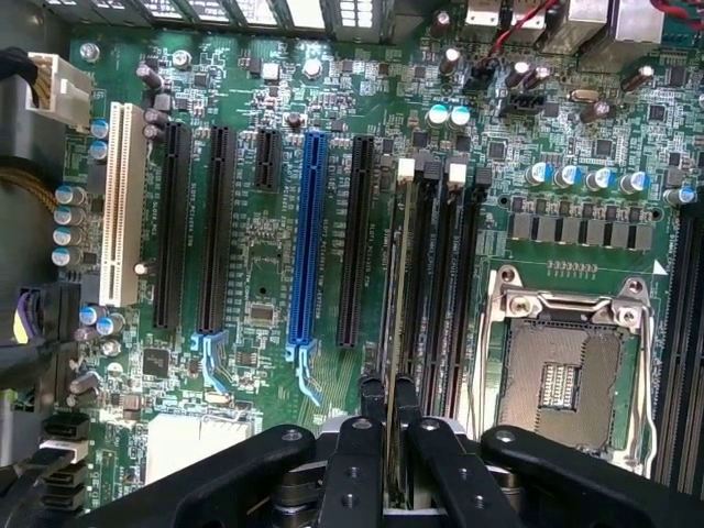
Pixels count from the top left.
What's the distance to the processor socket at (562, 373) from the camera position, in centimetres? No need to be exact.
19
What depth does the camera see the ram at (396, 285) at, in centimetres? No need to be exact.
19
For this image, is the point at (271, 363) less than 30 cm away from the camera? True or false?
True
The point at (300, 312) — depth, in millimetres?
187
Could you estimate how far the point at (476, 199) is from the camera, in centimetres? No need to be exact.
18
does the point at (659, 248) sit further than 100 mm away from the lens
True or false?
True
